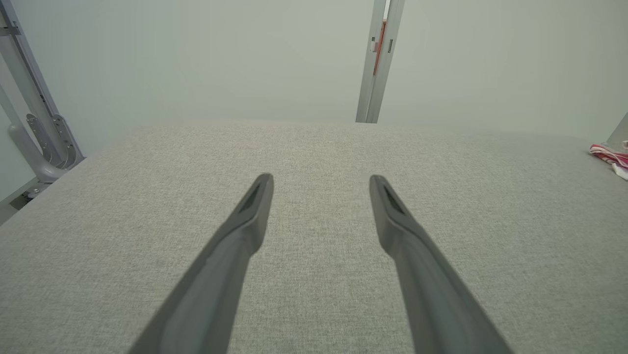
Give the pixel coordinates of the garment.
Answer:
[611,157]

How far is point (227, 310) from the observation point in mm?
66

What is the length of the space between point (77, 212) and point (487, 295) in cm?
40.7

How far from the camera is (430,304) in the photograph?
0.058 m

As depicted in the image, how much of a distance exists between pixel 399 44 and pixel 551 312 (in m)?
0.693

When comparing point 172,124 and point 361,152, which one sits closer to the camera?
point 361,152

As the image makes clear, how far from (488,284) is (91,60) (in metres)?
1.031

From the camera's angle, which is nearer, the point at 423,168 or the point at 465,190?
the point at 465,190

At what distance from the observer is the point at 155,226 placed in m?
0.228

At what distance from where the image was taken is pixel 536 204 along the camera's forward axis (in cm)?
28.6

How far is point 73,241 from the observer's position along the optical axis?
21.1cm

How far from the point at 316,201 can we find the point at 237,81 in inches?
23.60

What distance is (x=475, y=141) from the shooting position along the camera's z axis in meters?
0.434

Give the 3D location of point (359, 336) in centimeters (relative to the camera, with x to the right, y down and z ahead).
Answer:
(3.2, 12.1, 16.8)

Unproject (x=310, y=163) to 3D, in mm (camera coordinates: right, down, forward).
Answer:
(-6, -6, 327)

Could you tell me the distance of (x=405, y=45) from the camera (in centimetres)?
68.5

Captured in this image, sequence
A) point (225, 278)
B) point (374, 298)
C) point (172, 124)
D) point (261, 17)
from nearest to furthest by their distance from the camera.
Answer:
point (225, 278)
point (374, 298)
point (172, 124)
point (261, 17)

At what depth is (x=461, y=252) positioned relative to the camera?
0.223 metres
